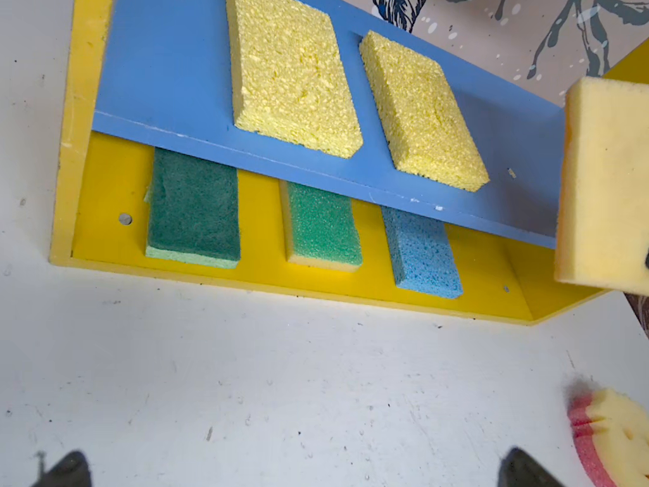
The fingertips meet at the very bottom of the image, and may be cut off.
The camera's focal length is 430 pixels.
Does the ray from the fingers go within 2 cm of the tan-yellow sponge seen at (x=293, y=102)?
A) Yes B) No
B
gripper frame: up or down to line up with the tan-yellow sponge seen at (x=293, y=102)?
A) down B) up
B
